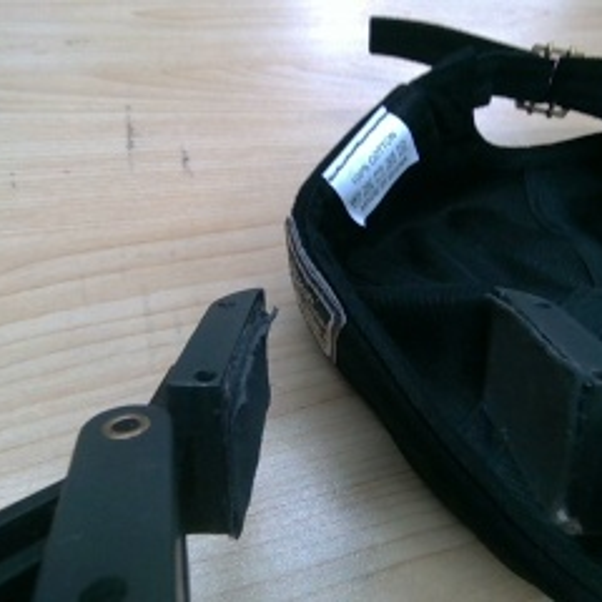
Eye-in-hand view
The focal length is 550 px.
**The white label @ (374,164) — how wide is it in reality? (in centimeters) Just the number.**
1.7

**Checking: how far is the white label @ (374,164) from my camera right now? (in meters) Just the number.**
0.145

